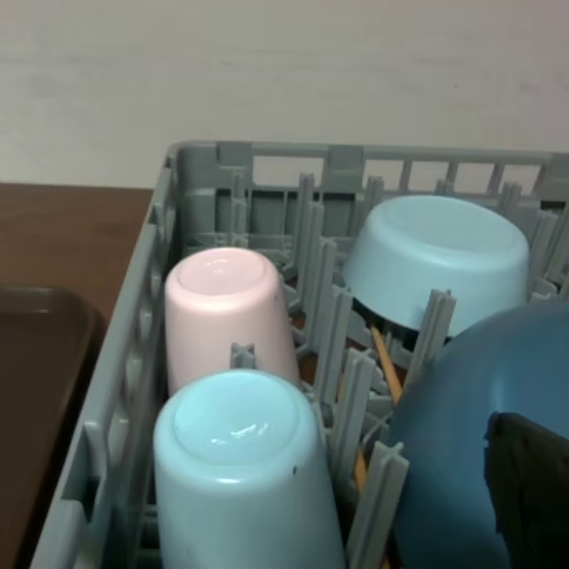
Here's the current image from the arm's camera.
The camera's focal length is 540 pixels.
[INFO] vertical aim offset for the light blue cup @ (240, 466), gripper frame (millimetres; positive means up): -56
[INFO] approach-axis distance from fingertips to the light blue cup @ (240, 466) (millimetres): 56
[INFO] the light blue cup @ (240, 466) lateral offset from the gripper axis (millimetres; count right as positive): +10
